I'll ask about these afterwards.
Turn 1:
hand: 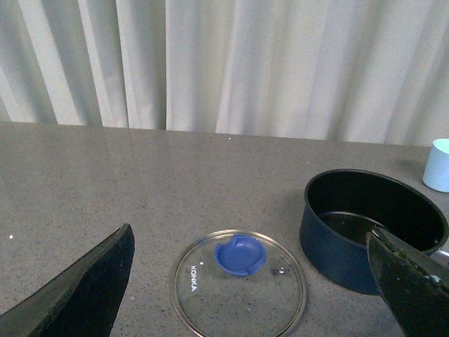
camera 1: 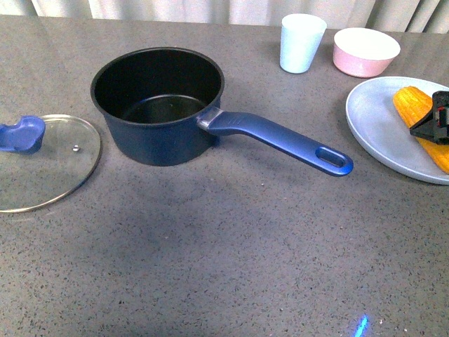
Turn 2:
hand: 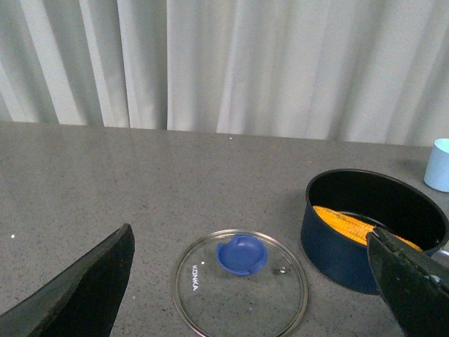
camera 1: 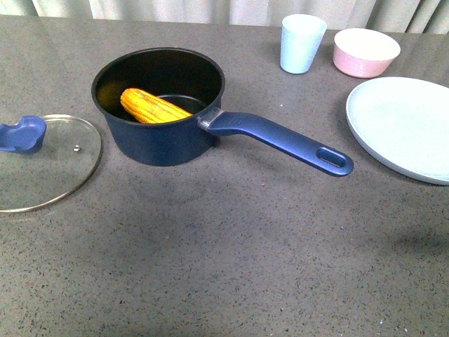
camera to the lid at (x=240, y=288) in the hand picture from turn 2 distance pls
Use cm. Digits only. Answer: 34.9
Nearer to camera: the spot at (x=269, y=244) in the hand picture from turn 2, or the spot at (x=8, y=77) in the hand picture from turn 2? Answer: spot at (x=269, y=244) in the hand picture from turn 2
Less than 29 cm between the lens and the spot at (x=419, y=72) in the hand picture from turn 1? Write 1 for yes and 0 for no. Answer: 0
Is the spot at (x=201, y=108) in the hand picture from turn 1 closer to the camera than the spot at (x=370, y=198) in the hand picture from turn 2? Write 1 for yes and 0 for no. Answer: 0
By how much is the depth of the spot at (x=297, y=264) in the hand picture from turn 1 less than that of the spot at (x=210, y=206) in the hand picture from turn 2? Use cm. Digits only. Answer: 11.1
